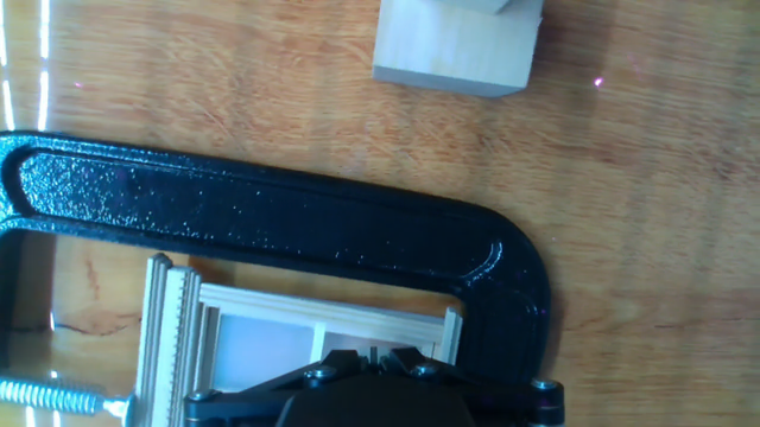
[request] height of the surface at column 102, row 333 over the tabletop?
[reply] 0 mm
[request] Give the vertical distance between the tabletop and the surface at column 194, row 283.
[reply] 17 mm
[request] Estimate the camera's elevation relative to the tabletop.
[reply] 263 mm
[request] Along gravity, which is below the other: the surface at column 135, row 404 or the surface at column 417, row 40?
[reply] the surface at column 135, row 404
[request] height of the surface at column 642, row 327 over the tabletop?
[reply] 0 mm
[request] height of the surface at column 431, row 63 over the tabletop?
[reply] 58 mm
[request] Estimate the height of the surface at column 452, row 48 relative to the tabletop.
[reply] 59 mm
